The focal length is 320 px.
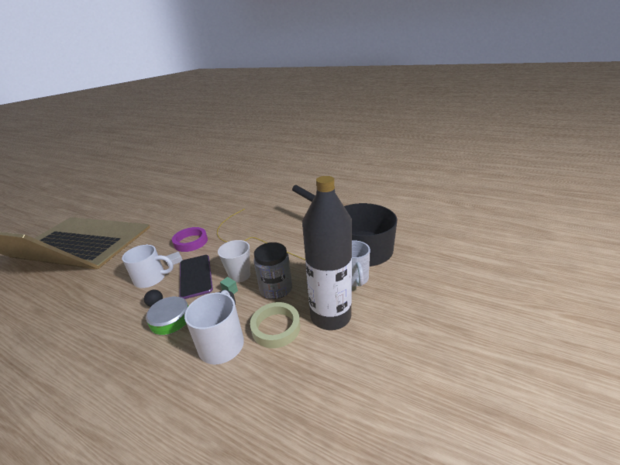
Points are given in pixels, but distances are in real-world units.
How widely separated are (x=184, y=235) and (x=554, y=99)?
8.391ft

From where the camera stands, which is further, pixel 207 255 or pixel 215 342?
pixel 207 255

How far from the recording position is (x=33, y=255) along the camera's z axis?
34.14 inches

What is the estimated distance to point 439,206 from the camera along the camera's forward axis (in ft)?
3.474

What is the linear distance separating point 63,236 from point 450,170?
55.02 inches

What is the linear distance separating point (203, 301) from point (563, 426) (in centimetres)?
62.0

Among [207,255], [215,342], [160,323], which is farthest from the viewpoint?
[207,255]

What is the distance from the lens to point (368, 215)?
3.029ft

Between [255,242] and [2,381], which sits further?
[255,242]

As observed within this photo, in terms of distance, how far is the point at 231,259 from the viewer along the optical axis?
2.455 feet

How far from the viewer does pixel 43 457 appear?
48.8 cm

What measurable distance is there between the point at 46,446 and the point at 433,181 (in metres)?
1.250

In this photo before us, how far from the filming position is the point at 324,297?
61.1 centimetres

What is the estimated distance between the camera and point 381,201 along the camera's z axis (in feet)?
3.647

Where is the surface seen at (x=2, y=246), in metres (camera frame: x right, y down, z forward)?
(-0.792, 0.037, 0.834)

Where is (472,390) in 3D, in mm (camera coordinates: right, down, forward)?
(268, 260, 533)

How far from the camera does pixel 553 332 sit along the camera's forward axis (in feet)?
2.032

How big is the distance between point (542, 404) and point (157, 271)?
82.5cm

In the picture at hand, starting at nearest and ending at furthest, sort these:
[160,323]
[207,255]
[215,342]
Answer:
[215,342]
[160,323]
[207,255]

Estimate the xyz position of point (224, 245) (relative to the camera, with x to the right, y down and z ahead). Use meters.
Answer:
(-0.211, 0.032, 0.798)

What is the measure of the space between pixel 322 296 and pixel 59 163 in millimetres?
1808

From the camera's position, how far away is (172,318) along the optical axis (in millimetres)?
664

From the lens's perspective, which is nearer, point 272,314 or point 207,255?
point 272,314
